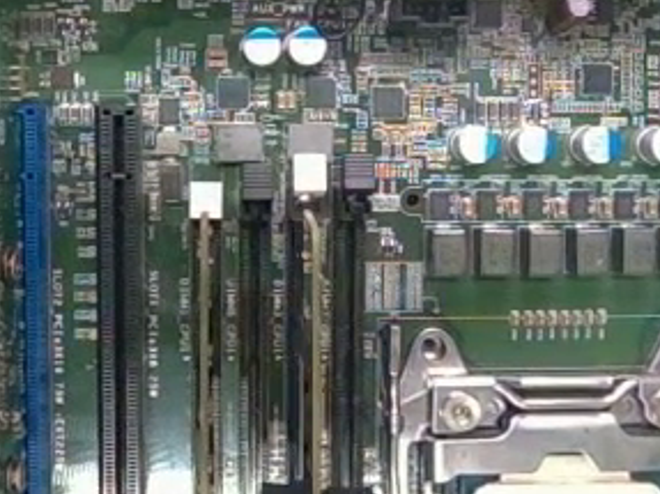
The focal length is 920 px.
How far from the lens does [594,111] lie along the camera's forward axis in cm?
20.3

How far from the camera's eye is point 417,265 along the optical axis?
20.3 cm

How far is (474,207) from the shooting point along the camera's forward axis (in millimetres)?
202

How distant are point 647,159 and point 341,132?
67 mm

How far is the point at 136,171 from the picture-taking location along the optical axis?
191 millimetres

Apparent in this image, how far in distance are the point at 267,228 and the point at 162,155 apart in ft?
0.091

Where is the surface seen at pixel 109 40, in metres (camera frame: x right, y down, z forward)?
(-0.047, -0.044, 0.190)

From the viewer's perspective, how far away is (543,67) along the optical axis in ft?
0.660

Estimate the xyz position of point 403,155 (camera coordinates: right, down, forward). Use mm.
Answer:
(16, -20, 200)

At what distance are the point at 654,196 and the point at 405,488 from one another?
85 millimetres

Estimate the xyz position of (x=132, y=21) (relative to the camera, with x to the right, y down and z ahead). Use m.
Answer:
(-0.043, -0.048, 0.190)

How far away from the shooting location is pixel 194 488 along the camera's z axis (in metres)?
0.202

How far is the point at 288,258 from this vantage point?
0.650 feet

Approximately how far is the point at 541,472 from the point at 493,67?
0.089 m

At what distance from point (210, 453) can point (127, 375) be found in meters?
0.025

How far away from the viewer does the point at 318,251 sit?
19.8cm

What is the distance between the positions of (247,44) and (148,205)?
1.60 inches

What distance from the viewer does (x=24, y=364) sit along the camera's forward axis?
185 millimetres
